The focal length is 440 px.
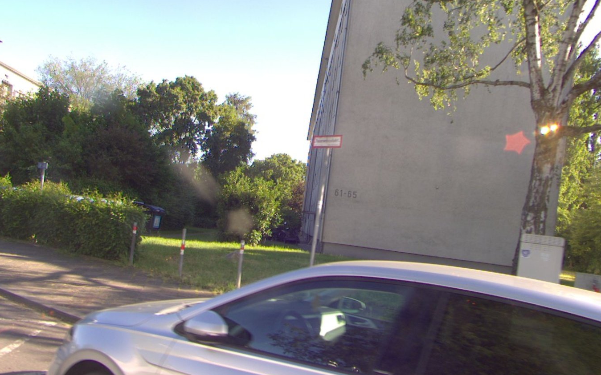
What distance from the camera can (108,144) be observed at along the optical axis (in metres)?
21.7

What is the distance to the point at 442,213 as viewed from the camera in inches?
811

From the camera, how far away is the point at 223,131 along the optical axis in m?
50.7

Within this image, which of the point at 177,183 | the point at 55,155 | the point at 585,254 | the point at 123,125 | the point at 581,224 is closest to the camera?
the point at 55,155

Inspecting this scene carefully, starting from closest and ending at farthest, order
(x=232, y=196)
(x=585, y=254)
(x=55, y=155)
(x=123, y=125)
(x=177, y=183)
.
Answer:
(x=232, y=196)
(x=55, y=155)
(x=123, y=125)
(x=177, y=183)
(x=585, y=254)

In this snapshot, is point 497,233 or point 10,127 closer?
point 497,233

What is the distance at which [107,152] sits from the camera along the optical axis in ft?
70.5

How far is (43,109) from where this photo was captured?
2416 centimetres

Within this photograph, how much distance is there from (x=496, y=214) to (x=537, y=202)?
36.8 ft

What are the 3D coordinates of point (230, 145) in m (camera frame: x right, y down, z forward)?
(-9.07, -5.18, 57.62)

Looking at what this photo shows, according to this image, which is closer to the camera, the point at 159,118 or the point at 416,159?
the point at 416,159

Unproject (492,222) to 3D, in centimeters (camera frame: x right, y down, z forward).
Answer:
(892, 157, 2059)

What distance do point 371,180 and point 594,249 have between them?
40.8m

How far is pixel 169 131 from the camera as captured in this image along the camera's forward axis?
4536cm

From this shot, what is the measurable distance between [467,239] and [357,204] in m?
5.36

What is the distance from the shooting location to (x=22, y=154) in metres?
22.0

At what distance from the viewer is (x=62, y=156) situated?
832 inches

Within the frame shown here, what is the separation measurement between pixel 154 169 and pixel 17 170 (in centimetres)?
700

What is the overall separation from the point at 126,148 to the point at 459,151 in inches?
635

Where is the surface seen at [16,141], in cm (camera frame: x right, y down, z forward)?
(-1378, -212, 2132)

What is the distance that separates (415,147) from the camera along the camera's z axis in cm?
2081

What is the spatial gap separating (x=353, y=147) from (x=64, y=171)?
543 inches

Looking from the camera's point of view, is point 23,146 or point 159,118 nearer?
point 23,146
